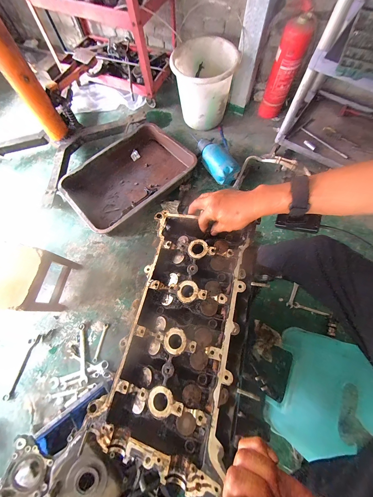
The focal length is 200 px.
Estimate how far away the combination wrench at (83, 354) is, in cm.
80.8
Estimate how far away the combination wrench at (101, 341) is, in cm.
82.6
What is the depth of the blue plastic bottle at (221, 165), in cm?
102.7
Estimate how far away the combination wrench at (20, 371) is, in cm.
79.6
